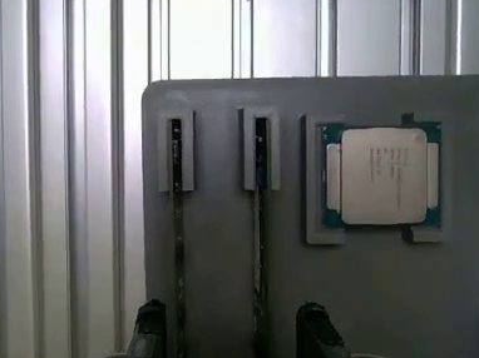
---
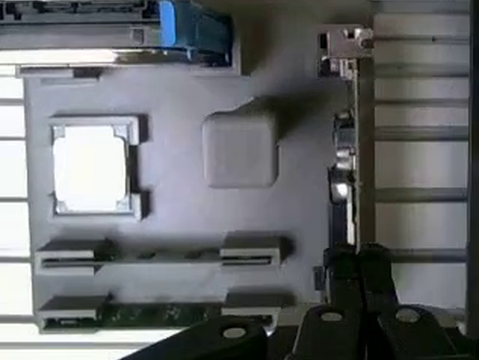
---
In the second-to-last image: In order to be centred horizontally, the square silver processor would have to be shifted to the left.
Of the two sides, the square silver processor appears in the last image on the left.
